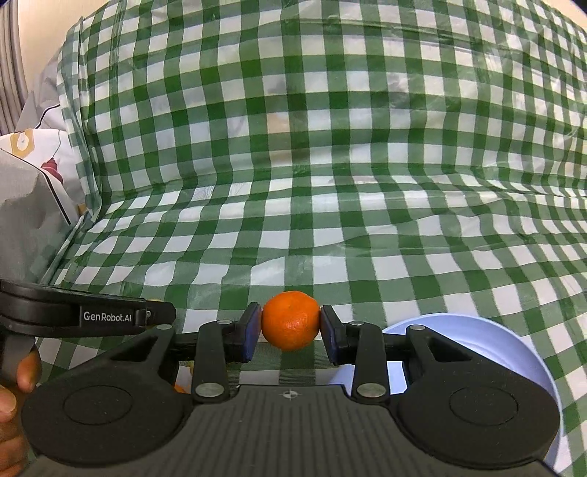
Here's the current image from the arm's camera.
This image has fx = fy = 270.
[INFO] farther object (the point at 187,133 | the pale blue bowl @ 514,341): The point at 187,133
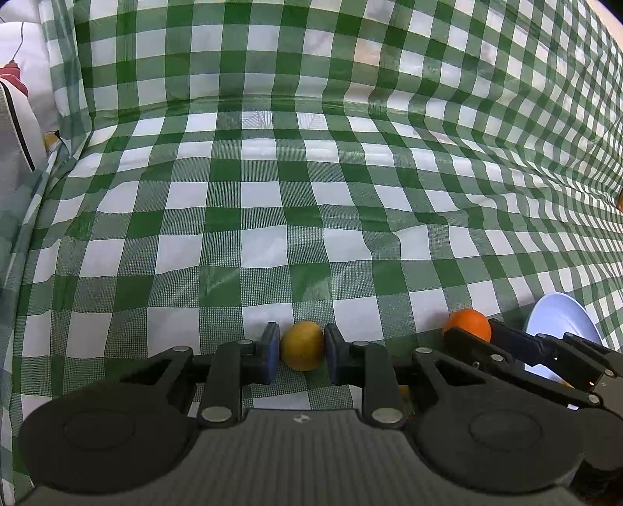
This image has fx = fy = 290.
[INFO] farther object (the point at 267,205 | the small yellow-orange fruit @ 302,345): The point at 267,205
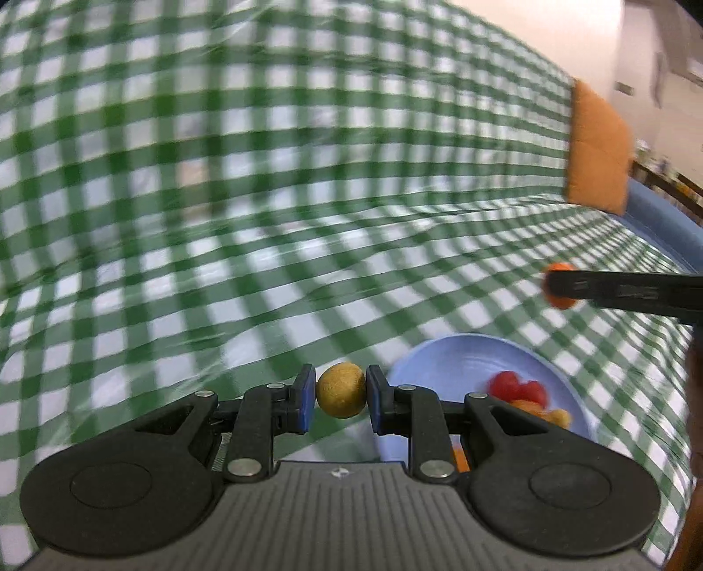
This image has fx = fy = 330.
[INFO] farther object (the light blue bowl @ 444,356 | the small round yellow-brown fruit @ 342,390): The light blue bowl
